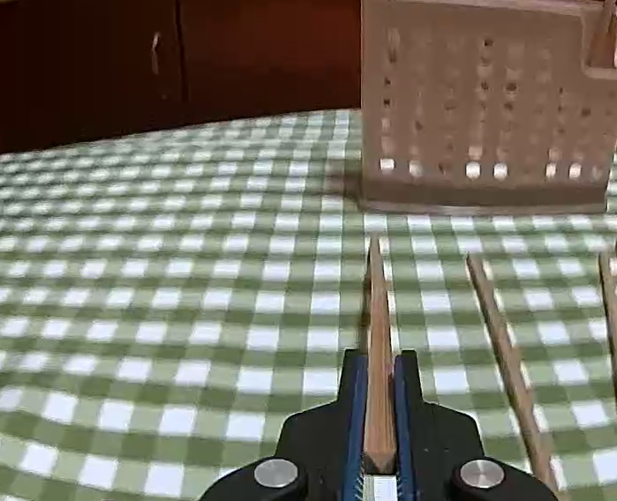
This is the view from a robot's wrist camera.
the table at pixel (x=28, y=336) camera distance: 0.265 m
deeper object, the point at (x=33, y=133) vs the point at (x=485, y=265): the point at (x=33, y=133)
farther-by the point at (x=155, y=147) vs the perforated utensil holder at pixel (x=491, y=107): 0.170 m
